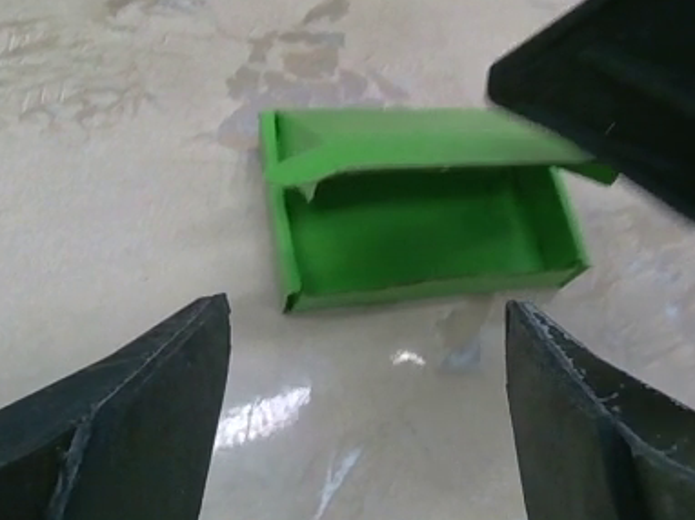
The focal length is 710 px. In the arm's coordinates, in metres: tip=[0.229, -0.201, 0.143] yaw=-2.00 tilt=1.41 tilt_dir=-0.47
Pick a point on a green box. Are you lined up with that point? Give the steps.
Green box: at (395, 204)
Spot straight below the gripper: (279, 454)
Error right in the picture ≈ 0.041 m
Error up in the picture ≈ 0.109 m
Picture right, in the arm's axes = (cos(yaw), sin(yaw)) = (cos(-2.00), sin(-2.00)) = (-0.416, -0.909)
Picture up, in the arm's axes = (-sin(yaw), cos(yaw)) = (0.909, -0.416)
Move = error right × picture right + error up × picture up = 0.041 × (-0.416, -0.909) + 0.109 × (0.909, -0.416) = (0.082, -0.083) m
Target = tip + move = (0.229, -0.201) + (0.082, -0.083) = (0.311, -0.284) m
Distance to move = √(0.082² + (-0.083)²) = 0.117 m
Lined up (within 0.02 m)? 0.117 ≥ 0.02, so no
